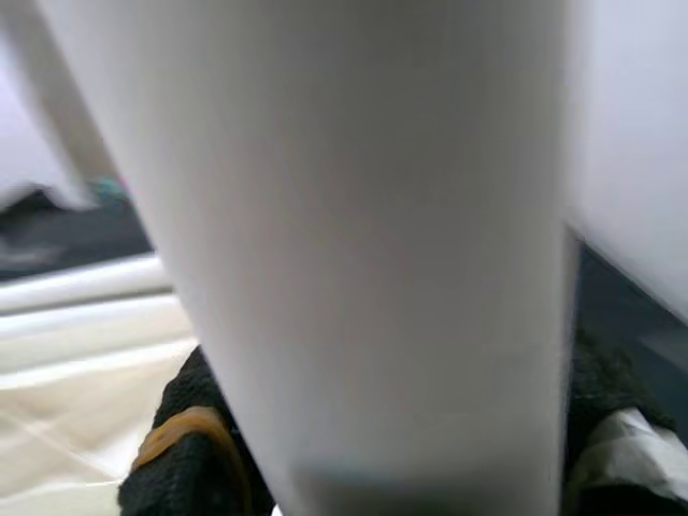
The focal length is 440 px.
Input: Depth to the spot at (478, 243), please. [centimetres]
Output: 5.0 centimetres
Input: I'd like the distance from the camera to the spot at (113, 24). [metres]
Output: 0.044 metres
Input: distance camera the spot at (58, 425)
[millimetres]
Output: 280 millimetres
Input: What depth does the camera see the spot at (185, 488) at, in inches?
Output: 2.3 inches
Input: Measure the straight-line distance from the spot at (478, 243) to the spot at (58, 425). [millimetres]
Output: 325 millimetres
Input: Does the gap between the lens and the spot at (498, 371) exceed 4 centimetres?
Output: yes
